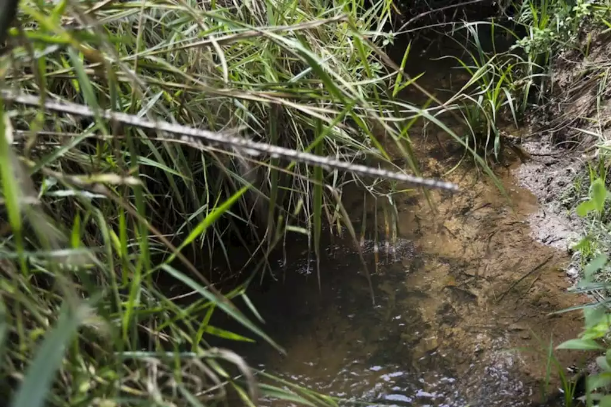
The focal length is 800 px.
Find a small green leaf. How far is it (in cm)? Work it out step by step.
Position in the image: (579, 344)
Opposite edges: (557, 345), (602, 348)
Apparent size = sqrt((602 - 557)^2 + (348 - 345)^2) = 45 px
Actual size ≈ 6.0 cm
Distance = focal length * actual size / apparent size = 800 * 6.0 / 45 = 106.7 cm
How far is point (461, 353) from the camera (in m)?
1.253
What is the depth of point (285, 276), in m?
1.374
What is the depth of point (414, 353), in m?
1.254
